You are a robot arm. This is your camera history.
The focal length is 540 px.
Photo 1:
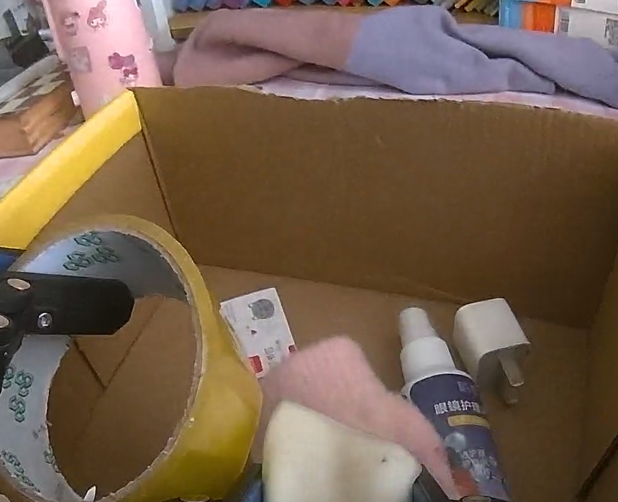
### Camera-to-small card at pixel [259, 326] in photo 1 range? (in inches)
9.7

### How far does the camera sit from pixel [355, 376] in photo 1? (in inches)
7.3

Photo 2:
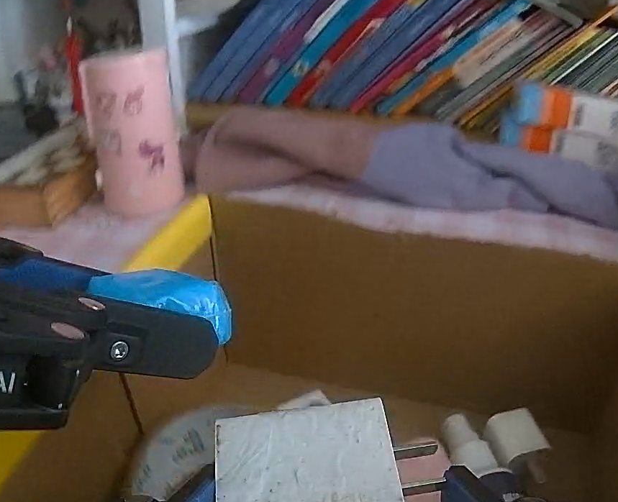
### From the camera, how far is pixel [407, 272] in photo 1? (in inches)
10.1

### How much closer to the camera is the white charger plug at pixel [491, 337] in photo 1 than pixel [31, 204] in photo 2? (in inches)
11.1

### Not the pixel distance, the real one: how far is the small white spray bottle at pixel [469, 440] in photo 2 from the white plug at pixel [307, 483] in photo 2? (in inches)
6.0

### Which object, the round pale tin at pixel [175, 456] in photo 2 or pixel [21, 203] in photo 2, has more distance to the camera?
pixel [21, 203] in photo 2

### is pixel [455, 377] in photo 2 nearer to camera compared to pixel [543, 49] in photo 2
Yes

